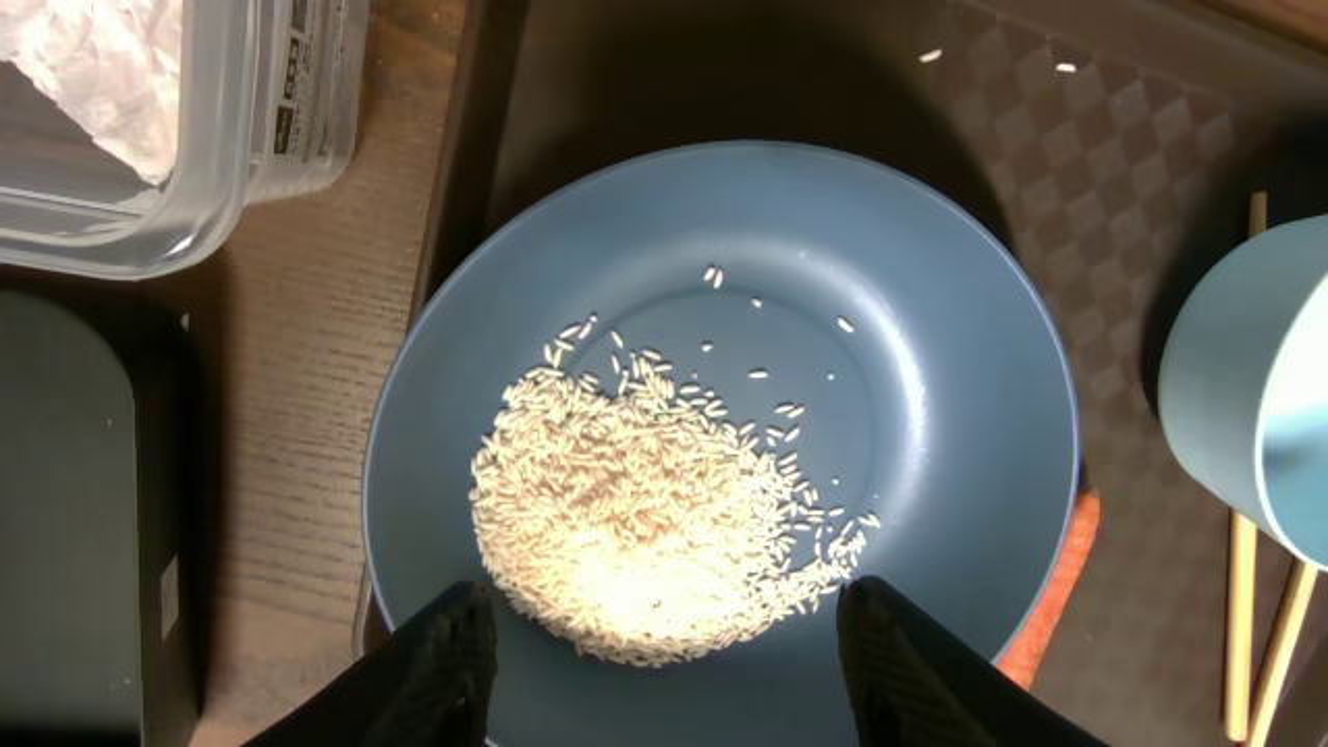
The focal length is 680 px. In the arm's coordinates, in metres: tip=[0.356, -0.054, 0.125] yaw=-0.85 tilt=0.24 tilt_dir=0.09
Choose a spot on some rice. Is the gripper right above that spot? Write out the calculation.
Rice: pixel (633, 515)
Going straight down, the gripper lands at: (609, 377)
Error right in the picture: about 0.007 m
Error up in the picture: about -0.046 m
Picture right, in the arm's axes = (cos(yaw), sin(yaw)) = (cos(-0.85), sin(-0.85)) = (0.660, -0.751)
Picture up, in the arm's axes = (-sin(yaw), cos(yaw)) = (0.751, 0.660)
Move = error right * picture right + error up * picture up = 0.007 * (0.660, -0.751) + (-0.046) * (0.751, 0.660) = (-0.030, -0.036) m
Target = tip + move = (0.356, -0.054) + (-0.030, -0.036) = (0.326, -0.090) m
Length of the move = sqrt((-0.030)^2 + (-0.036)^2) = 0.047 m
Lined up (within 0.02 m)? 0.047 >= 0.02, so no
